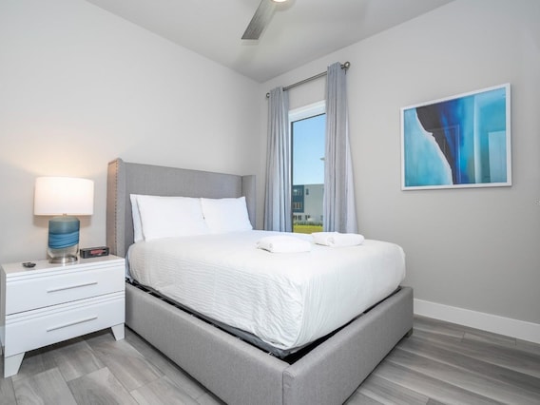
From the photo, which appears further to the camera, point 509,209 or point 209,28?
point 209,28

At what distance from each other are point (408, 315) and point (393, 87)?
84.6 inches

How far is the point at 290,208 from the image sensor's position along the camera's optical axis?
377 centimetres

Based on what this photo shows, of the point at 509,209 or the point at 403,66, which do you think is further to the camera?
the point at 403,66

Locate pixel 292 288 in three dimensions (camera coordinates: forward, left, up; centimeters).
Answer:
(120, -9, -36)

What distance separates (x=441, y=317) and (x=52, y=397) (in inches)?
114

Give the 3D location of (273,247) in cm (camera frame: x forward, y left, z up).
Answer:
(166, -2, -26)

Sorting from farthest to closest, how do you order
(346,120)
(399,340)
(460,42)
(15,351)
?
(346,120) → (460,42) → (399,340) → (15,351)

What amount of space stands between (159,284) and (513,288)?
106 inches

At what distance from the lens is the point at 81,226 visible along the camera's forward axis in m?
2.49

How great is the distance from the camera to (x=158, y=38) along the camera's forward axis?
120 inches

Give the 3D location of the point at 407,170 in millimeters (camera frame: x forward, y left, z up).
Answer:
(2800, -1328, 308)

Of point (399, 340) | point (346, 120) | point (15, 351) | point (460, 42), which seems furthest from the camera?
point (346, 120)

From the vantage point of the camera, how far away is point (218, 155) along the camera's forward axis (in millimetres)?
3667

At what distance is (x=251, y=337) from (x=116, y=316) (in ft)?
4.19

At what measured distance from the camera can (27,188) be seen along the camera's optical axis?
221 cm

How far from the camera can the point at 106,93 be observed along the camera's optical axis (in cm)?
266

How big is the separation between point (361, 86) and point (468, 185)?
1472 millimetres

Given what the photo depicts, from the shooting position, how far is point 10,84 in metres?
2.14

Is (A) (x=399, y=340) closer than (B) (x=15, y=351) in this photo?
No

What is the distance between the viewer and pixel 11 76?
2.15 m

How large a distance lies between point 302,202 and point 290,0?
2.23 m

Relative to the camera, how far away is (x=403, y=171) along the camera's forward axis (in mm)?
2819
